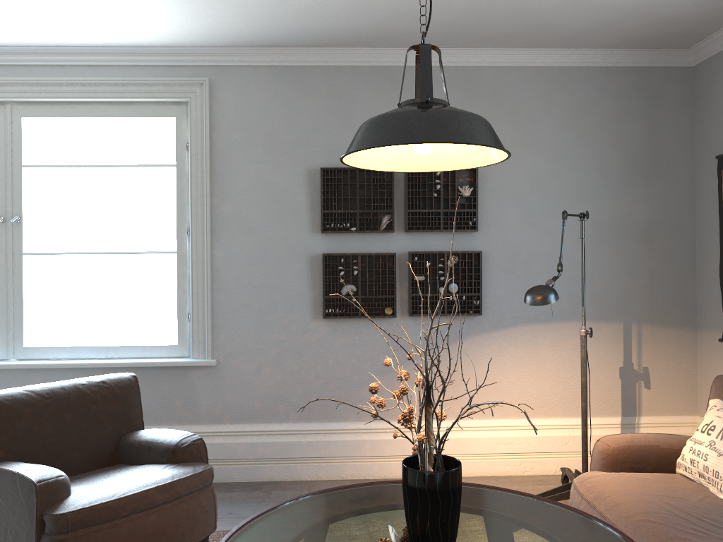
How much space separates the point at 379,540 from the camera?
1.87 m

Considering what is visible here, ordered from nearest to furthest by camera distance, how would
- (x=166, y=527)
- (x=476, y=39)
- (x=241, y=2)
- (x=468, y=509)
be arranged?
1. (x=468, y=509)
2. (x=166, y=527)
3. (x=241, y=2)
4. (x=476, y=39)

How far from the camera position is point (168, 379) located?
3.98 metres

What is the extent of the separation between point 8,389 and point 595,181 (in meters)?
3.56

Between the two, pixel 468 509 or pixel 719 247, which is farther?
pixel 719 247

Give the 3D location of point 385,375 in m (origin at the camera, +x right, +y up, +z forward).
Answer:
(0.15, -0.70, 4.04)

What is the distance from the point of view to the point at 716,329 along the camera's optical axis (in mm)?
3904

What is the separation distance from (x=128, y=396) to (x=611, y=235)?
10.2ft

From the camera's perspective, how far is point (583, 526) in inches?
81.0

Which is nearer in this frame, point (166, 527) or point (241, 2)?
point (166, 527)

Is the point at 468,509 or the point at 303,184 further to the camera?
the point at 303,184

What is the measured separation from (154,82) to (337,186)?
1.32m

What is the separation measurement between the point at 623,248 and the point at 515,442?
144cm

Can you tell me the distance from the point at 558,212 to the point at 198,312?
241cm

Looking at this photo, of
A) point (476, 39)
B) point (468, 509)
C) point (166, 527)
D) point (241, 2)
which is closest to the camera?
point (468, 509)

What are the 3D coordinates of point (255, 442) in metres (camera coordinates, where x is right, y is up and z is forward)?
(-0.67, -1.11, 3.96)

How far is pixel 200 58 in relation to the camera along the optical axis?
3969 millimetres

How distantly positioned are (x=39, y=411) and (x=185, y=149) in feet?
6.07

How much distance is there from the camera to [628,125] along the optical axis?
4104mm

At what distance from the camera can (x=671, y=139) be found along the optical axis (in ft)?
13.5

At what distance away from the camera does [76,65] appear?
13.0 ft

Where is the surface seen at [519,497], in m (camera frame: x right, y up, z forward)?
(0.59, -0.85, 2.32)

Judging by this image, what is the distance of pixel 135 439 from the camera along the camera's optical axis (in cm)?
312
